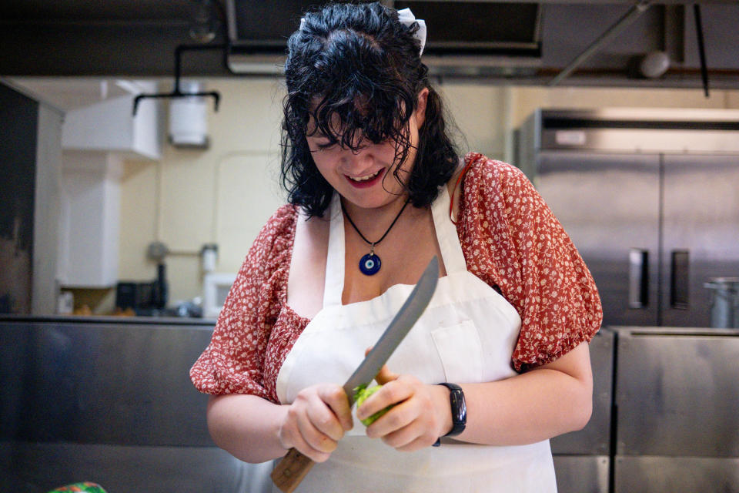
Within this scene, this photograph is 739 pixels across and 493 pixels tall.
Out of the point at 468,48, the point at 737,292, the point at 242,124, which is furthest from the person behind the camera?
the point at 242,124

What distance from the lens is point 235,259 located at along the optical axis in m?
4.56

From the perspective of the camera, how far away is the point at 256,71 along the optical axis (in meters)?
2.41

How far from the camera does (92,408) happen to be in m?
1.51

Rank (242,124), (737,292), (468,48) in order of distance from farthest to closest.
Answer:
1. (242,124)
2. (468,48)
3. (737,292)

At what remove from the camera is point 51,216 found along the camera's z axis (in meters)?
2.38

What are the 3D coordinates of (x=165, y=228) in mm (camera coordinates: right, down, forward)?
(-1523, -135, 4574)

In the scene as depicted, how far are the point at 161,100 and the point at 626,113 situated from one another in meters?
3.17

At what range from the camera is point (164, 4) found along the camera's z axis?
2432 millimetres

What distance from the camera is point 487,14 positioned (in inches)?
88.3

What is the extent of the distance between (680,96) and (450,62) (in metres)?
2.62

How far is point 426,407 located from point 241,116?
164 inches

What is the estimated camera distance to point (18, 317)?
1.57 metres

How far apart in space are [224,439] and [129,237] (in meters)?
4.08

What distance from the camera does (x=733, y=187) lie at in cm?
352

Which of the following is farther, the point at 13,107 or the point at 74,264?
the point at 74,264

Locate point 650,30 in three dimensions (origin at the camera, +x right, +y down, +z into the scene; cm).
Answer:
(127, -97, 276)

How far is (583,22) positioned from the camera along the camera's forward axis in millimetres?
2742

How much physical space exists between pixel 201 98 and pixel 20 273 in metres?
2.43

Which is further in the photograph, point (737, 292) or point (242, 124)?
point (242, 124)

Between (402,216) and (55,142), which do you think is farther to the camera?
(55,142)

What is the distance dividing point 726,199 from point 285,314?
344 centimetres

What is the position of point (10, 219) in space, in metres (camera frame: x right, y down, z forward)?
(-1.27, -0.10, 2.15)
